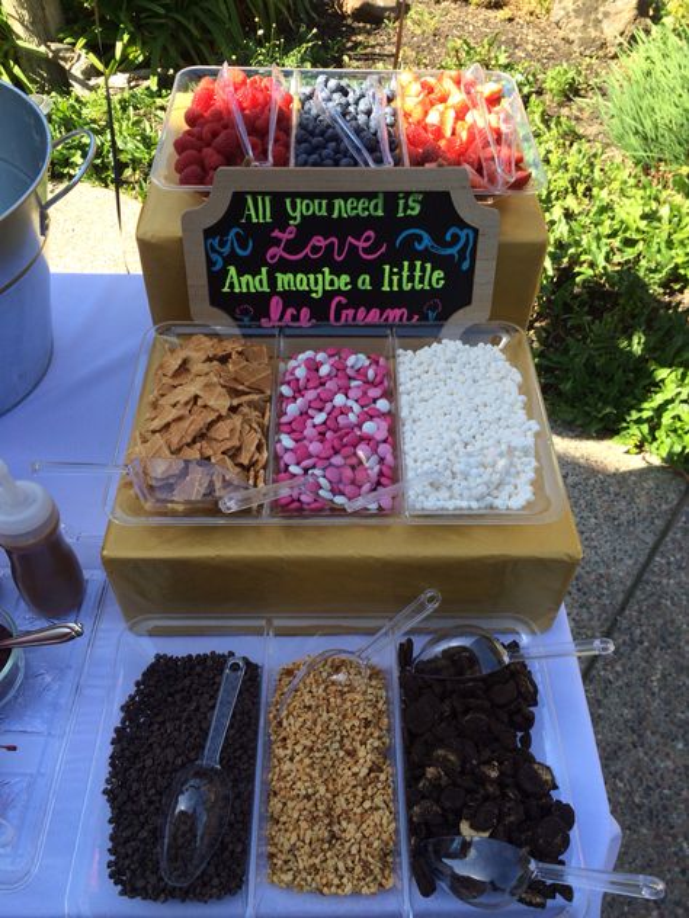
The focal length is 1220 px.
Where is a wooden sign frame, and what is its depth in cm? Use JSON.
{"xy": [348, 188], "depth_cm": 105.6}
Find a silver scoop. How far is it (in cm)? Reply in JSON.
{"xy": [515, 870], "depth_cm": 86.5}
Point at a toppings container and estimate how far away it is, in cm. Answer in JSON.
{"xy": [271, 658], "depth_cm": 98.4}
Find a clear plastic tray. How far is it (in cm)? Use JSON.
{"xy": [364, 340], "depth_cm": 112.2}
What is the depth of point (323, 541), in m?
0.975
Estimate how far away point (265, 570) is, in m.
0.979
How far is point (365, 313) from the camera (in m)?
1.131
